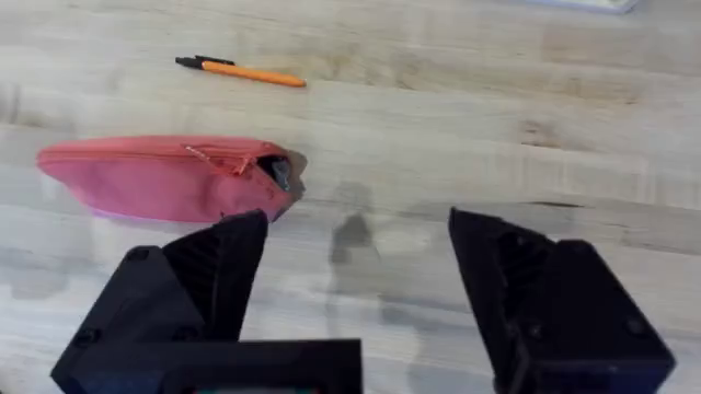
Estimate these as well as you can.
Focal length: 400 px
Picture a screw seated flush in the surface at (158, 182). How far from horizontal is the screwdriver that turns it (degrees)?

44

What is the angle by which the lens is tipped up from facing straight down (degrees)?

6

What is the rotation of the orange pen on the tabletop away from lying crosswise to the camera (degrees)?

12

